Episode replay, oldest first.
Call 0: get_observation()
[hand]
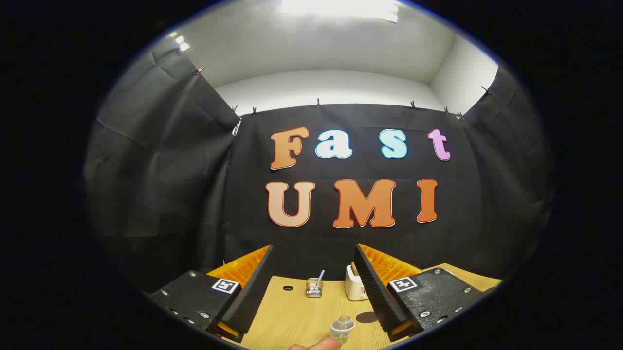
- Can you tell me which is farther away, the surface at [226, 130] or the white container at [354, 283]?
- the surface at [226, 130]
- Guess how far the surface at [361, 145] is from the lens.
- about 93.7 cm
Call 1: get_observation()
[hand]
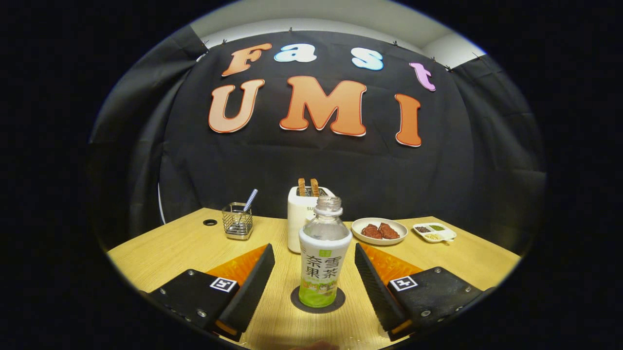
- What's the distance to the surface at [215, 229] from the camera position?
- about 38.7 cm
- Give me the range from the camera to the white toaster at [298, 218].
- about 33.3 cm
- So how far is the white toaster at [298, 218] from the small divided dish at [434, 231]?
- about 44.8 cm
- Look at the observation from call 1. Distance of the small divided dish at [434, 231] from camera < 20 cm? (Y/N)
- N
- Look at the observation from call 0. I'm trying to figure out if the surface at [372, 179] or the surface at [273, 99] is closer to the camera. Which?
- the surface at [372, 179]
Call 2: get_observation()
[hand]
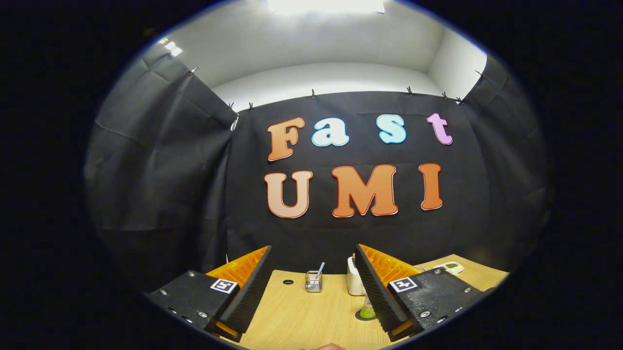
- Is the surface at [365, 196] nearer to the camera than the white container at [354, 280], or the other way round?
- the white container at [354, 280]
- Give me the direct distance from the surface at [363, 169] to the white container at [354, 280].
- about 61.4 cm
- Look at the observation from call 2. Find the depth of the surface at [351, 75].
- about 164.5 cm
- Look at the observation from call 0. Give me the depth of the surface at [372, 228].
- about 78.1 cm
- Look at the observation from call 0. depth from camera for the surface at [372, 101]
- about 110.1 cm
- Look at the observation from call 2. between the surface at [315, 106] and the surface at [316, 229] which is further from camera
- the surface at [315, 106]
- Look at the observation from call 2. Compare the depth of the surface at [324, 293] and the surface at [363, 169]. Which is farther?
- the surface at [363, 169]
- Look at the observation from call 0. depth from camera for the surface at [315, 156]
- about 95.2 cm
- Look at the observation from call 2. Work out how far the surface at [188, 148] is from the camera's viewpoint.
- about 69.4 cm
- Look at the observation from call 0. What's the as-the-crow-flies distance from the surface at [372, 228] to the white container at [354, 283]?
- about 37.5 cm
